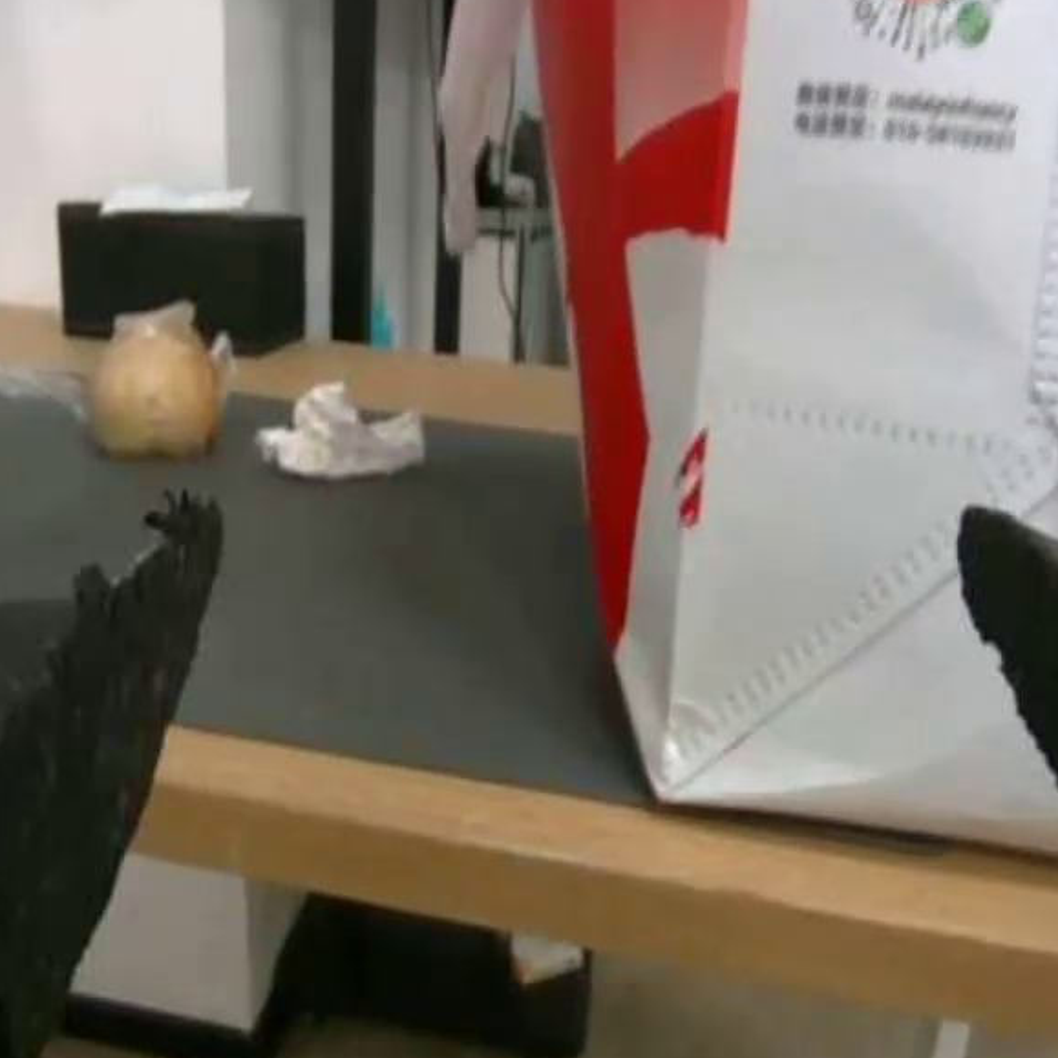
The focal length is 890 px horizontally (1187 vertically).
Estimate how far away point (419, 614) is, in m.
0.386
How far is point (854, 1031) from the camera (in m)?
1.322
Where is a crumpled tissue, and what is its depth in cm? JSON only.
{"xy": [342, 433], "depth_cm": 53.3}
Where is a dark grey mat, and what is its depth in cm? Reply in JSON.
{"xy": [375, 585], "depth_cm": 40.8}
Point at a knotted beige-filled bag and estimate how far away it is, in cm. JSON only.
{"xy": [156, 390], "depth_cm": 53.6}
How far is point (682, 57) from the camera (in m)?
0.261
